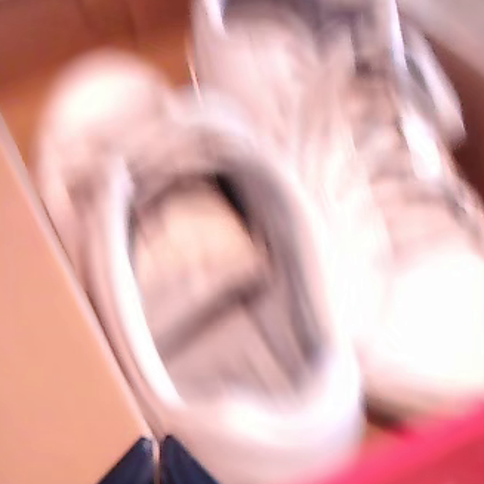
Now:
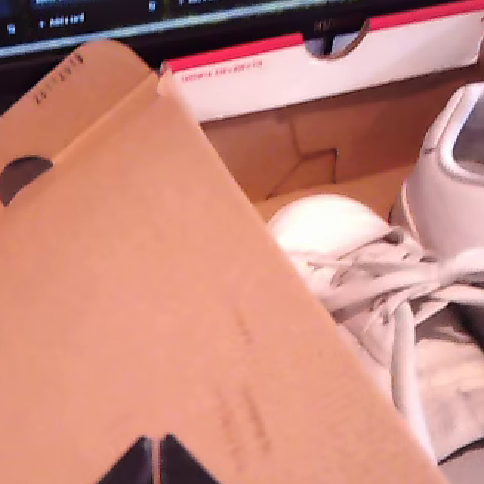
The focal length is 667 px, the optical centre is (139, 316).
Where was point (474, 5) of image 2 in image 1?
out of view
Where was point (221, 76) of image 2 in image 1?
out of view
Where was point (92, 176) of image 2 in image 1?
out of view
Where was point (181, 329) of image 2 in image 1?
out of view
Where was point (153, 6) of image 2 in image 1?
out of view
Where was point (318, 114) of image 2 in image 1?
out of view
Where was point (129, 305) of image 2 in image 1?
out of view
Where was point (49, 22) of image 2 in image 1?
out of view
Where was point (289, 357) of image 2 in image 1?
out of view
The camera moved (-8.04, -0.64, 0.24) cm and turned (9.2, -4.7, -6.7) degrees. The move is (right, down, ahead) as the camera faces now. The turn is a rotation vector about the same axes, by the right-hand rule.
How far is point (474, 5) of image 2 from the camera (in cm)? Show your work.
In image 1: out of view, so can't triangulate
Estimated depth ~ 39.0 cm
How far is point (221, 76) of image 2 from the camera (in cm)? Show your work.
In image 1: out of view, so can't triangulate
Estimated depth ~ 37.5 cm
